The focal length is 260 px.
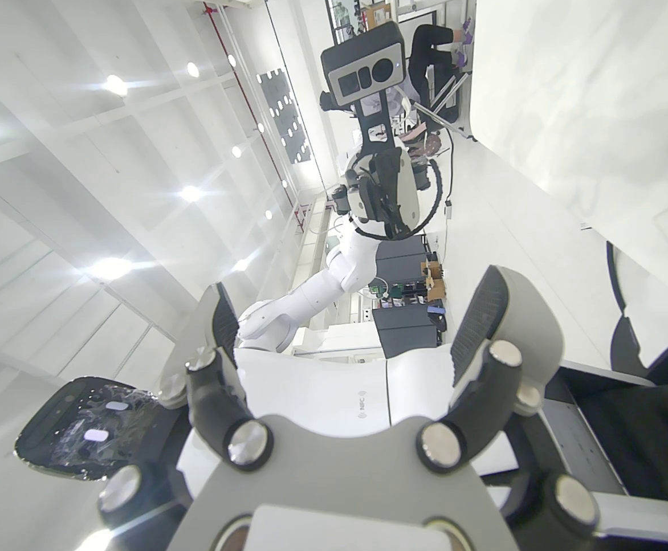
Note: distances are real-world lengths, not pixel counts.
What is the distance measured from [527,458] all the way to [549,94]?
420 millimetres

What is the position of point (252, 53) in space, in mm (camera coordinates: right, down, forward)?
(-1927, -5345, 5959)

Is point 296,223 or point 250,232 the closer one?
point 250,232

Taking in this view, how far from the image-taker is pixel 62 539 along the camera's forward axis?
3391 millimetres

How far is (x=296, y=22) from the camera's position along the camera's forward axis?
5.238m

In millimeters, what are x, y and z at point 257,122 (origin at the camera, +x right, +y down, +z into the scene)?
(-2008, -4066, 6648)

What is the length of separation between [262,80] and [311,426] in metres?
8.025

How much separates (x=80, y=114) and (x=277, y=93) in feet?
13.470

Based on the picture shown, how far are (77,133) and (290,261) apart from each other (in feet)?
15.052

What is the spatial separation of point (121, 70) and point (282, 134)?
3.520 meters

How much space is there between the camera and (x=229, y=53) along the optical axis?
5897 mm

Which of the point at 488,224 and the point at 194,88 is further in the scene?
the point at 194,88

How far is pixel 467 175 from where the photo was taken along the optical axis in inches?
101.44

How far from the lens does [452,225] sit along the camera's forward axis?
11.423ft

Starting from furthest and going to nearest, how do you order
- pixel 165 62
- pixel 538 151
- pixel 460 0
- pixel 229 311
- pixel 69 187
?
pixel 165 62 > pixel 69 187 > pixel 460 0 > pixel 538 151 > pixel 229 311

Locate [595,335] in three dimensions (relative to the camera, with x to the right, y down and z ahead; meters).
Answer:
(1.249, 0.283, 1.152)

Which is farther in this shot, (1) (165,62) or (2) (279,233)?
(2) (279,233)

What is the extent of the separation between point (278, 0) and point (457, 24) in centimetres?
512.0

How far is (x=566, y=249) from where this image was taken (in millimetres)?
1259

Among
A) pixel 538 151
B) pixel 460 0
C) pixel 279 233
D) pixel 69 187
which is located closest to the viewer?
pixel 538 151

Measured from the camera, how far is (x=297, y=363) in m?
0.491

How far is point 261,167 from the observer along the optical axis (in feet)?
22.308

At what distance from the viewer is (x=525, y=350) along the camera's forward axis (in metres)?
0.071
